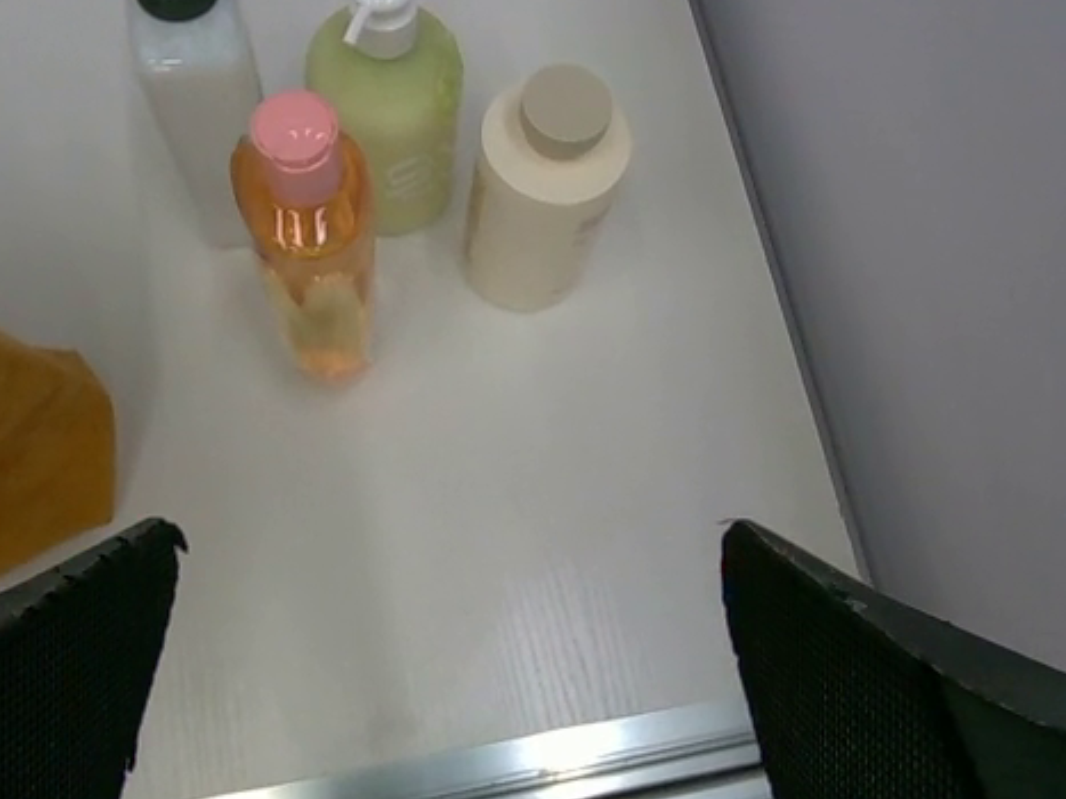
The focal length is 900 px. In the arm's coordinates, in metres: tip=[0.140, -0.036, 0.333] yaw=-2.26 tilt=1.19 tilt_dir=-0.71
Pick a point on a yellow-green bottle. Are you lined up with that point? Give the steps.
Yellow-green bottle: at (382, 55)
Spot straight below the gripper: (409, 646)
Gap right in the image: about -0.022 m
Gap up in the image: about 0.248 m
Image right, in the arm's axes = (cos(yaw), sin(yaw)) = (cos(-2.26), sin(-2.26)) = (-0.636, -0.772)
Image up, in the arm's axes = (-sin(yaw), cos(yaw)) = (0.772, -0.636)
Move = gap right * image right + gap up * image up = -0.022 * (-0.636, -0.772) + 0.248 * (0.772, -0.636) = (0.205, -0.141) m
Goal = tip + move = (0.140, -0.036) + (0.205, -0.141) = (0.345, -0.177) m
Distance to move = sqrt(0.205^2 + (-0.141)^2) = 0.249 m
Lined up (within 0.02 m)? 0.249 >= 0.02, so no
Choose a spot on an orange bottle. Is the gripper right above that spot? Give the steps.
Orange bottle: at (300, 181)
Spot straight below the gripper: (409, 646)
Gap right in the image: about -0.045 m
Gap up in the image: about 0.148 m
Image right, in the arm's axes = (cos(yaw), sin(yaw)) = (cos(-2.26), sin(-2.26)) = (-0.636, -0.772)
Image up, in the arm's axes = (-sin(yaw), cos(yaw)) = (0.772, -0.636)
Move = gap right * image right + gap up * image up = -0.045 * (-0.636, -0.772) + 0.148 * (0.772, -0.636) = (0.143, -0.059) m
Goal = tip + move = (0.140, -0.036) + (0.143, -0.059) = (0.283, -0.095) m
Distance to move = sqrt(0.143^2 + (-0.059)^2) = 0.155 m
Lined up (within 0.02 m)? 0.155 >= 0.02, so no
